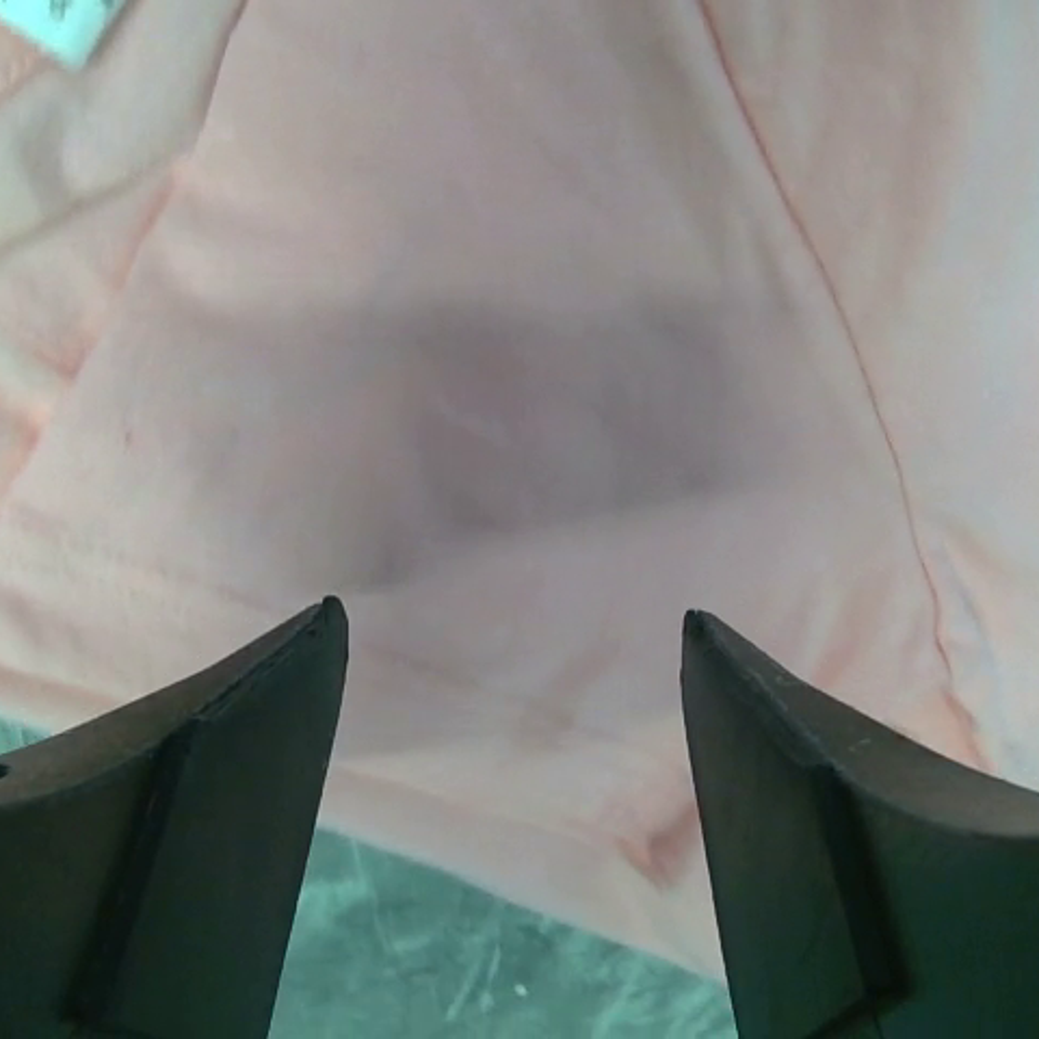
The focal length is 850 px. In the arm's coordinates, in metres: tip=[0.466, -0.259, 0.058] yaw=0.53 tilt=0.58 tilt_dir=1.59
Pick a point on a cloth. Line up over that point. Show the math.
Cloth: pixel (535, 330)
Spot straight below the gripper: (460, 535)
Gap right in the image ~ 0.017 m
Gap up in the image ~ 0.045 m
Image right, in the arm's axes = (cos(yaw), sin(yaw)) = (cos(0.53), sin(0.53)) = (0.863, 0.506)
Image up, in the arm's axes = (-sin(yaw), cos(yaw)) = (-0.506, 0.863)
Move = gap right * image right + gap up * image up = 0.017 * (0.863, 0.506) + 0.045 * (-0.506, 0.863) = (-0.008, 0.047) m
Target = tip + move = (0.466, -0.259) + (-0.008, 0.047) = (0.458, -0.212) m
Distance to move = sqrt((-0.008)**2 + 0.047**2) = 0.048 m
Lined up before the move (within 0.02 m)? 0.048 >= 0.02, so no
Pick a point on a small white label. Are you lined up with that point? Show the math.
Small white label: pixel (68, 31)
Spot straight below the gripper: (460, 535)
Gap right in the image ~ -0.062 m
Gap up in the image ~ 0.094 m
Image right, in the arm's axes = (cos(yaw), sin(yaw)) = (cos(0.53), sin(0.53)) = (0.863, 0.506)
Image up, in the arm's axes = (-sin(yaw), cos(yaw)) = (-0.506, 0.863)
Move = gap right * image right + gap up * image up = -0.062 * (0.863, 0.506) + 0.094 * (-0.506, 0.863) = (-0.101, 0.050) m
Target = tip + move = (0.466, -0.259) + (-0.101, 0.050) = (0.365, -0.209) m
Distance to move = sqrt((-0.101)**2 + 0.050**2) = 0.113 m
Lined up (within 0.02 m)? 0.113 >= 0.02, so no
